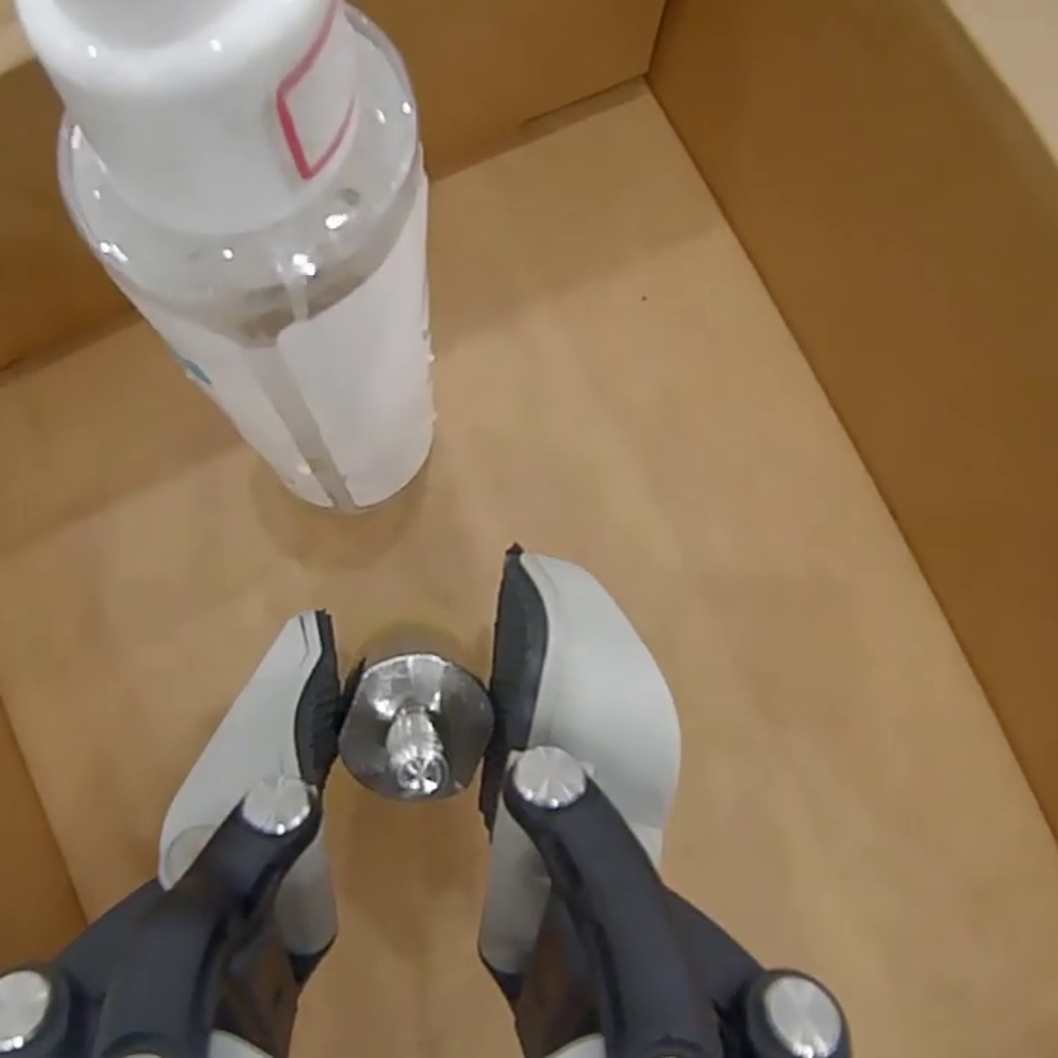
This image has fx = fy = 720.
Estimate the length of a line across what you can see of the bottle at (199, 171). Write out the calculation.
True size ≈ 4.0 cm
Endpoints: (66, 205), (418, 118)
Size in pixels = √((418 − 66)² + (205 − 118)²) = 363 px
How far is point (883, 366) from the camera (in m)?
0.141
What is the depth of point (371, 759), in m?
0.112
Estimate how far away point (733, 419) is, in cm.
16.1
